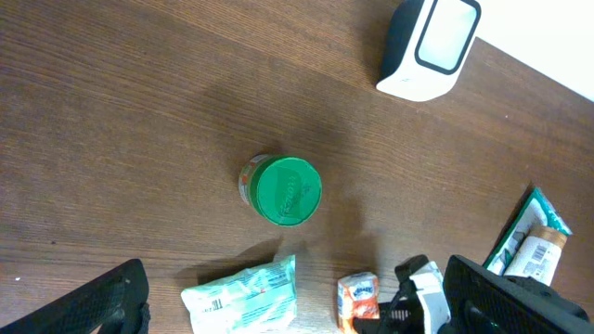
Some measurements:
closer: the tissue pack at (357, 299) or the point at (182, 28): point at (182, 28)
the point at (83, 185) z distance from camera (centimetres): 29
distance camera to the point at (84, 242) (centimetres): 29
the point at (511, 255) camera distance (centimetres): 52
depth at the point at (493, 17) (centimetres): 43
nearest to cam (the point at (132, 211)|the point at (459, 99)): point at (132, 211)
